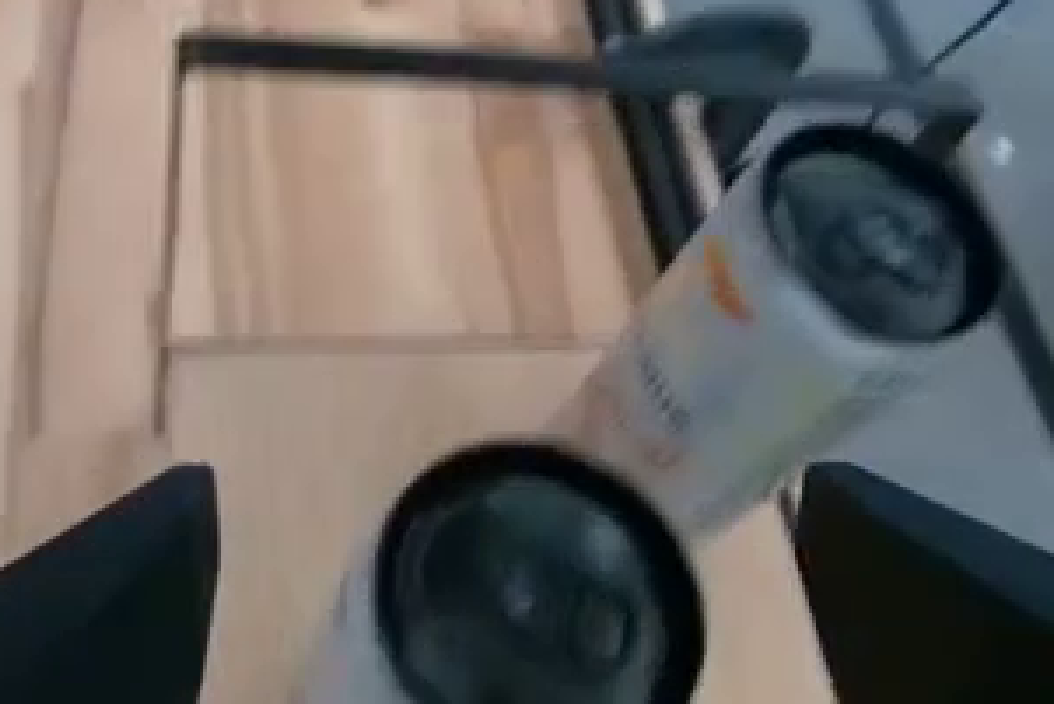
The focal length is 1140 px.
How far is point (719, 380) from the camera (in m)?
0.25
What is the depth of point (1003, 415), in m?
1.54
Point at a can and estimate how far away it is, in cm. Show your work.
Location: (838, 267)
Opposite edges: (691, 241), (864, 414)
Span in the image = √((864 - 691)² + (414 - 241)²) = 245 px
True span ≈ 5.1 cm
Distance from the camera = focal length × true span / span in the image = 1140 × 5.1 / 245 = 23.7 cm
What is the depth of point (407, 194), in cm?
46.2
